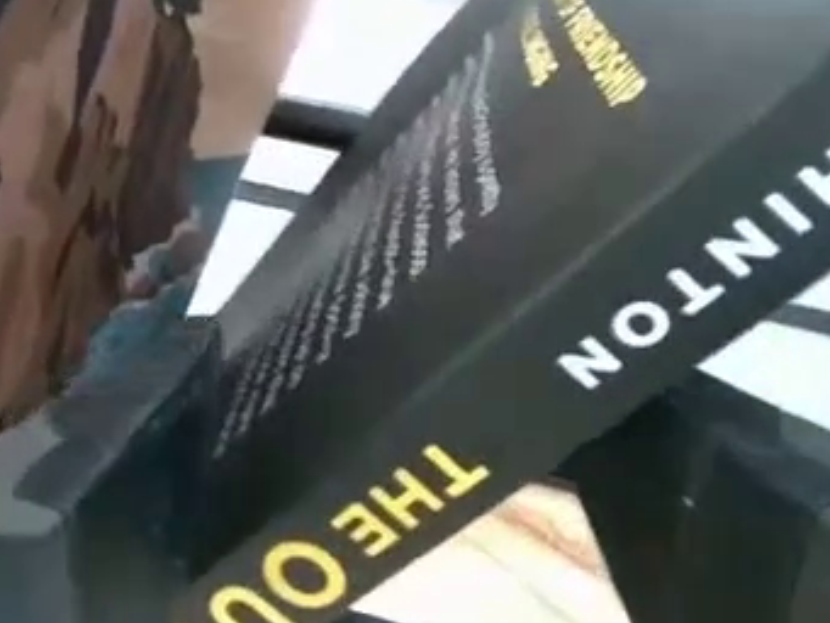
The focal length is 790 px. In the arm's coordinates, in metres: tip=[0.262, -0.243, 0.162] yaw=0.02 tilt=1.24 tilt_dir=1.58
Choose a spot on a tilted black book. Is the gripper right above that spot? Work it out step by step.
Tilted black book: at (568, 290)
Spot straight below the gripper: (397, 350)
Gap right in the picture ≈ 0.010 m
Gap up in the picture ≈ -0.024 m (as if seen from straight overhead; perspective puts the point's pixel above the landing spot)
Picture right, in the arm's axes = (cos(yaw), sin(yaw)) = (cos(0.02), sin(0.02)) = (1.000, 0.020)
Picture up, in the arm's axes = (-sin(yaw), cos(yaw)) = (-0.020, 1.000)
Move = gap right × picture right + gap up × picture up = 0.010 × (1.000, 0.020) + (-0.024) × (-0.020, 1.000) = (0.010, -0.024) m
New position = tip + move = (0.262, -0.243) + (0.010, -0.024) = (0.272, -0.267) m
Length of the move = √(0.010² + (-0.024)²) = 0.026 m
Lined up (within 0.02 m)? 0.026 ≥ 0.02, so no
